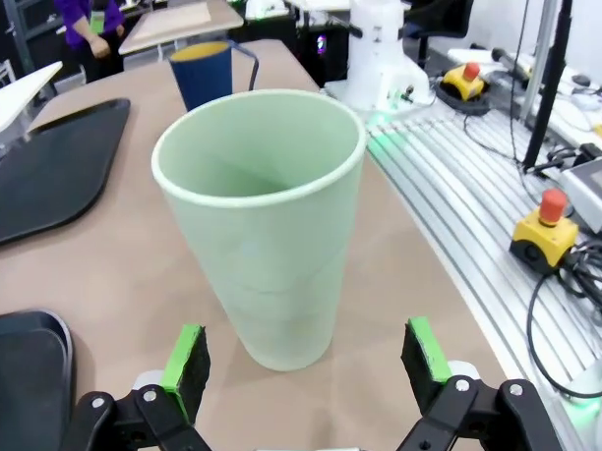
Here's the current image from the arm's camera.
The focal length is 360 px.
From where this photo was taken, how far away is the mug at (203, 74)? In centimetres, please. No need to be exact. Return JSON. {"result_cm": 38}
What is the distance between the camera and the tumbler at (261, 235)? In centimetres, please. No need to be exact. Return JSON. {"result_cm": 12}
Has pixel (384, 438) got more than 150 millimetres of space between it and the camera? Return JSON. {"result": true}
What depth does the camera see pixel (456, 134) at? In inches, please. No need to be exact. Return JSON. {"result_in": 27}
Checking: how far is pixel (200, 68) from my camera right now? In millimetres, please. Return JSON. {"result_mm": 370}
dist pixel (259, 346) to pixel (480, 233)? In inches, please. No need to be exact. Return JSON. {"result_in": 16}
